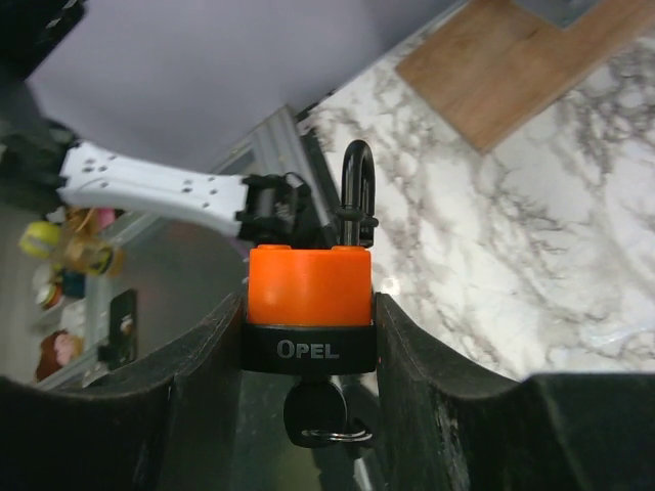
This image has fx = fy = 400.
[INFO] the surface at 329,470 range from camera: 47.4 centimetres
[INFO] the surface at 311,48 depth estimate: 66.4 centimetres
[INFO] range to the surface at 10,268: 226.6 centimetres
[INFO] farther object (the surface at 461,29 | the surface at 516,109): The surface at 461,29
[INFO] lens-to-surface at 194,208 distance: 45.7 centimetres
